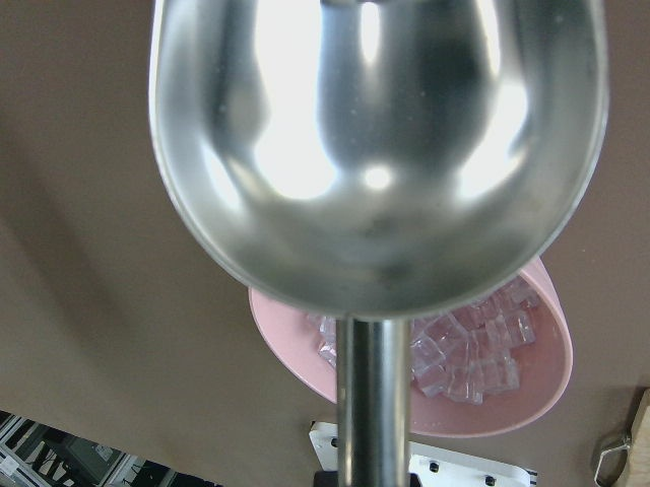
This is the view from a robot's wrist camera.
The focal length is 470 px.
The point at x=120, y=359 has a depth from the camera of 69.6 centimeters.
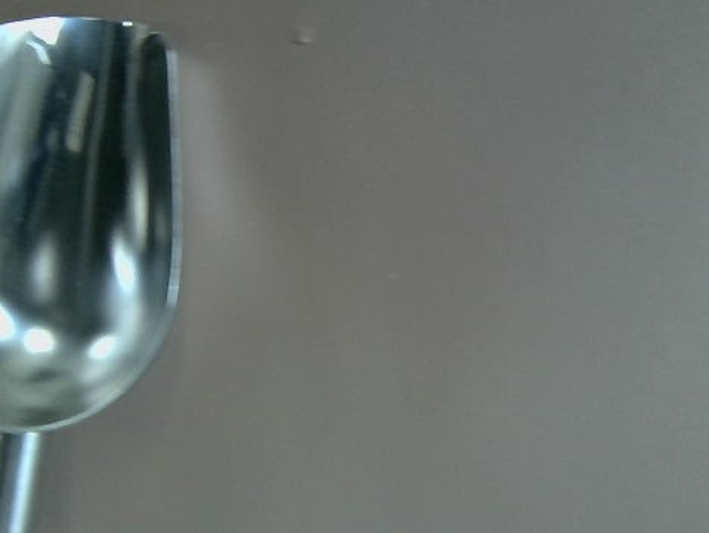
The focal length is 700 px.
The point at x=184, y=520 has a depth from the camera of 28.8 centimeters.
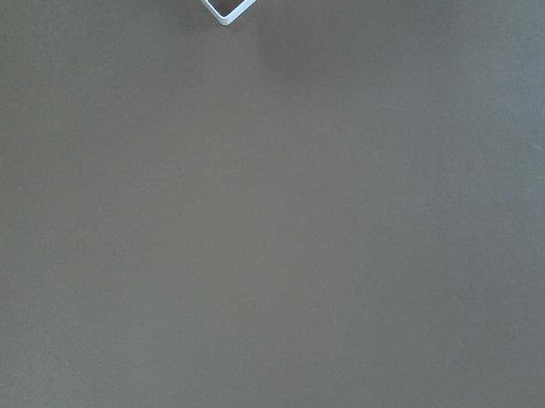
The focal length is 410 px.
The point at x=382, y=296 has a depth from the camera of 37.1 centimeters.
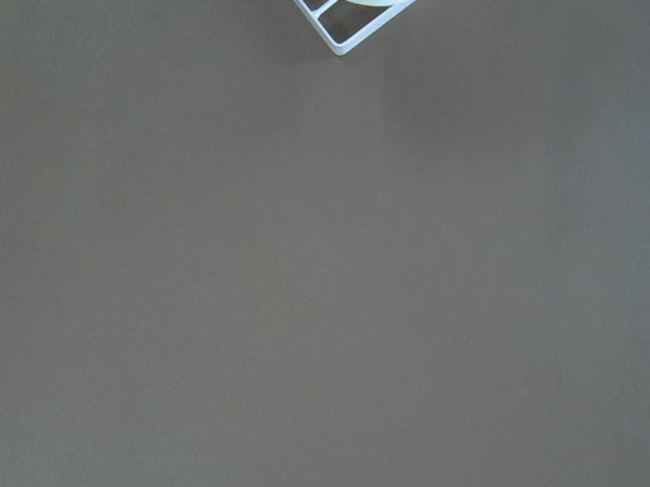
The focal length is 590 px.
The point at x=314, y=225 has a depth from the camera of 35.9 centimeters.
